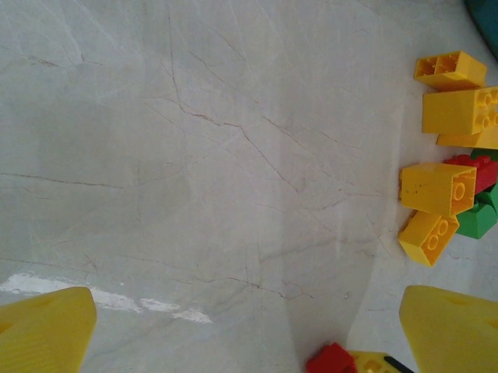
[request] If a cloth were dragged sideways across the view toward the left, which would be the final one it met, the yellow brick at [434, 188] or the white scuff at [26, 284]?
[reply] The white scuff
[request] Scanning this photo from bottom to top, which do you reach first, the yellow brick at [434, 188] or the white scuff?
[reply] The white scuff
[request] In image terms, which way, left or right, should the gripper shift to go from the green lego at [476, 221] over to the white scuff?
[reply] Left
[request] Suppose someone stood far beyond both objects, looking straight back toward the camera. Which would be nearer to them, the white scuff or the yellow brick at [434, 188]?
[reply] The yellow brick
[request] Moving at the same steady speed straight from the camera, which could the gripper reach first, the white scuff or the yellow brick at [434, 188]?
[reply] The white scuff
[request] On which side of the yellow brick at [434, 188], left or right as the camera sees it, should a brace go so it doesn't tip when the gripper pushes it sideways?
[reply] Right
